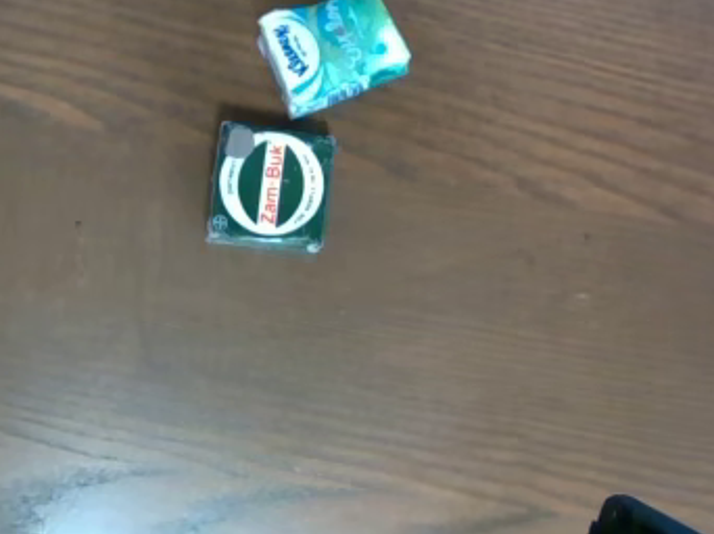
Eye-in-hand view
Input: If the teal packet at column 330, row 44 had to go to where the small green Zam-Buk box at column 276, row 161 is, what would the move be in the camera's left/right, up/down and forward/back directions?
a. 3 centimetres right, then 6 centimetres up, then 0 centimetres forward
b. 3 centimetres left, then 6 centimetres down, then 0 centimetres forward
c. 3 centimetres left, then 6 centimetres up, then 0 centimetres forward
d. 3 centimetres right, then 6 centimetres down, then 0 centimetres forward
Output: b. 3 centimetres left, then 6 centimetres down, then 0 centimetres forward
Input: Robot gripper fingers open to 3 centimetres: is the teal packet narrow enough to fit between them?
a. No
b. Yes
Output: a. No
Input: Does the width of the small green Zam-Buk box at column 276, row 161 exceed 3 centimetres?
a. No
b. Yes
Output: b. Yes
